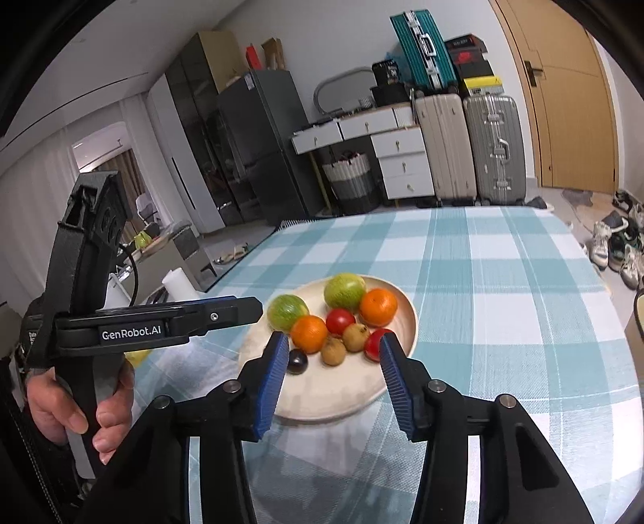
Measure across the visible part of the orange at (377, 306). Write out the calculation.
Actual size: about 3.9 cm
Edges: (361, 299), (394, 315)
Size in the image = sqrt((394 - 361)^2 + (315 - 299)^2) = 37 px
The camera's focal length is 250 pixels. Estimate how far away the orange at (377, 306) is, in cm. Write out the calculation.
Depth = focal length * actual size / size in the image = 250 * 3.9 / 37 = 26.4 cm
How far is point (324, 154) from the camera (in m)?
1.94
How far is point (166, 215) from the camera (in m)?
2.64
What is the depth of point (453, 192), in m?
1.42
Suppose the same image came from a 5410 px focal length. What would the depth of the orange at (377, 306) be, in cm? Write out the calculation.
Depth = focal length * actual size / size in the image = 5410 * 3.9 / 37 = 570.2 cm
